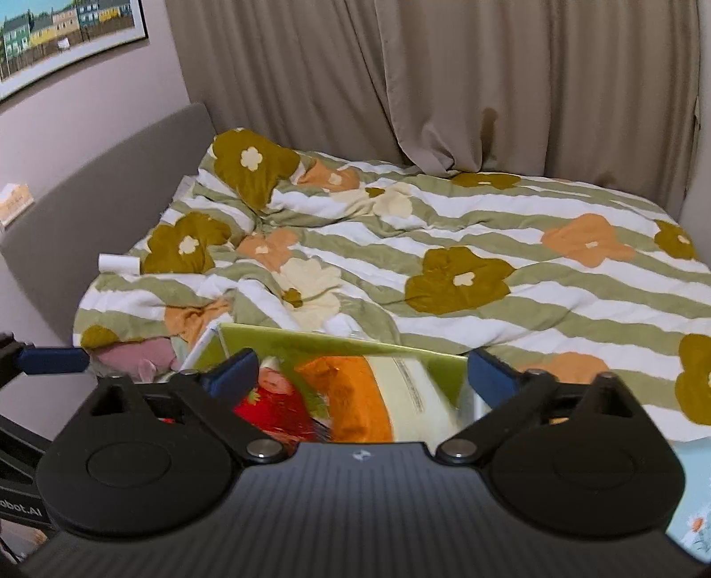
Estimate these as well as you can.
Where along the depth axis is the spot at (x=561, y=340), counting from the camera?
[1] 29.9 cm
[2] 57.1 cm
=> 2
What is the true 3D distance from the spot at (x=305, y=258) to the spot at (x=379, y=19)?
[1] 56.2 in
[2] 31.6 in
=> 2
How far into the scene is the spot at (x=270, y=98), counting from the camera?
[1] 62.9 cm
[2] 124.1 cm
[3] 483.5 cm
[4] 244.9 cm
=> 2
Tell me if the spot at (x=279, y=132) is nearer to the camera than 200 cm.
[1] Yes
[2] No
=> 1
